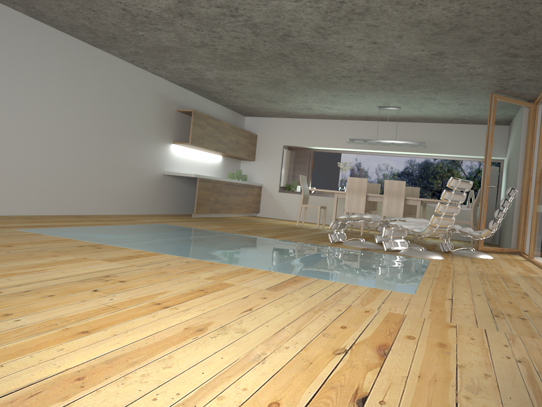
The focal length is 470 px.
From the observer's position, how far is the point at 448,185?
5.33 meters

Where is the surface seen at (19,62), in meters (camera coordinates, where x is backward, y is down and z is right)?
(-5.69, -1.53, -3.05)

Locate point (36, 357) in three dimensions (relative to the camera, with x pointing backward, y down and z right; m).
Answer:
(-1.44, 0.52, -0.72)

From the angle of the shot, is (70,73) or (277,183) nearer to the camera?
(70,73)

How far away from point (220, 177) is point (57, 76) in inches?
199

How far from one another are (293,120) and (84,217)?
6.05 metres

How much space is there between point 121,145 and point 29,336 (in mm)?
6240

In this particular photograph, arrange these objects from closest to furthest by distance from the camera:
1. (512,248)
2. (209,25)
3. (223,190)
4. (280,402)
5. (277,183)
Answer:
(280,402)
(209,25)
(512,248)
(223,190)
(277,183)

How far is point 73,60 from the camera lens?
6468mm

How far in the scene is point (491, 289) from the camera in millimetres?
3685

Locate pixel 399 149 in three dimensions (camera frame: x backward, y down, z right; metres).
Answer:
(-10.39, -0.88, 2.85)

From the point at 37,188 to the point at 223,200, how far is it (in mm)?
4125

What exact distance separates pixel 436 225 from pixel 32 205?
504 centimetres

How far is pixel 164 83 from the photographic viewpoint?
8469 mm

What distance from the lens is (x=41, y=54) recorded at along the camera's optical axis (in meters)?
5.96

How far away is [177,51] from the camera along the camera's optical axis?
6.64 metres

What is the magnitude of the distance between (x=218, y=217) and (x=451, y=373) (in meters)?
8.20

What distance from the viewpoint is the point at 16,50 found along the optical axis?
564cm

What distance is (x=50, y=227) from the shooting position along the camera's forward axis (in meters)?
4.90

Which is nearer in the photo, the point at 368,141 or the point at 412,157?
the point at 368,141

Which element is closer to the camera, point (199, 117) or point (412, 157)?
point (199, 117)

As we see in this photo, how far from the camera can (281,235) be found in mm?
6712

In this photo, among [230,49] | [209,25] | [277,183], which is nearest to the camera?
[209,25]
